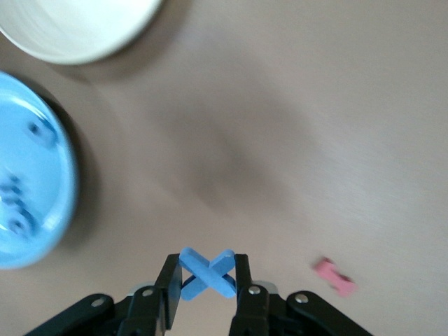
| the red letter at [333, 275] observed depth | 23 centimetres |
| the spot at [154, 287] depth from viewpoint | 12 centimetres |
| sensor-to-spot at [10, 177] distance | 29 centimetres |
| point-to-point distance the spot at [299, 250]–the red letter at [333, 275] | 4 centimetres |
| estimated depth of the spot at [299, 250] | 24 centimetres |
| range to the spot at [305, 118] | 23 centimetres |
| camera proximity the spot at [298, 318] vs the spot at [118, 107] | the spot at [298, 318] |
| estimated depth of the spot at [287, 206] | 24 centimetres |
